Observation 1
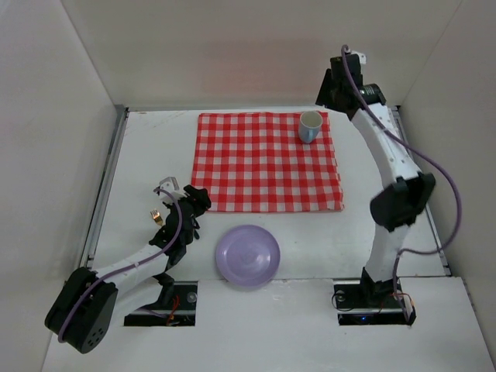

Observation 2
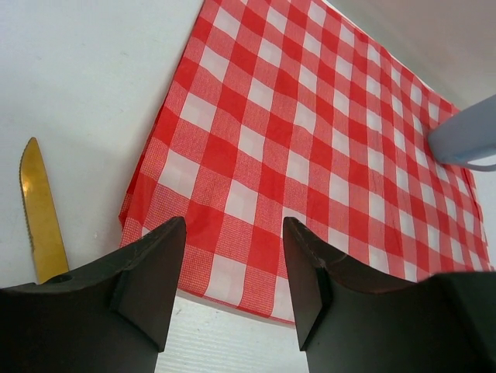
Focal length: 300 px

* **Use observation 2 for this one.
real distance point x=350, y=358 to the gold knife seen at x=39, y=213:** 0.190 meters
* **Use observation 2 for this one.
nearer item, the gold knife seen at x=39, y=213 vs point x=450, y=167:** the gold knife seen at x=39, y=213
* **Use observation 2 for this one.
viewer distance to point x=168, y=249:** 0.117 meters
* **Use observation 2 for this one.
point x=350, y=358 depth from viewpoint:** 0.068 meters
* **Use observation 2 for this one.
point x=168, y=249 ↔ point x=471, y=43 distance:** 0.635 meters
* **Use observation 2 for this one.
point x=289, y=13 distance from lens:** 0.392 meters
